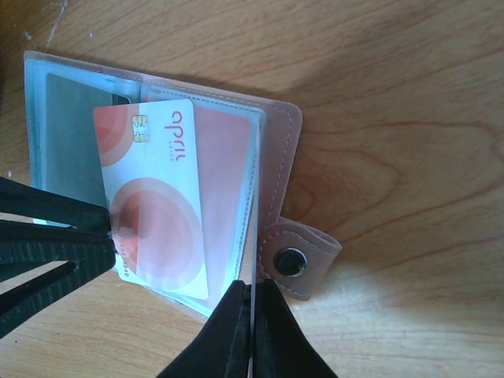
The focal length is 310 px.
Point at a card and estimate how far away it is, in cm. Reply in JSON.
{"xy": [146, 139], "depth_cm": 12.9}
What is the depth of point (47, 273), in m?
0.122
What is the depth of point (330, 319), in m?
0.117
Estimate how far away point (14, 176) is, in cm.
20.6
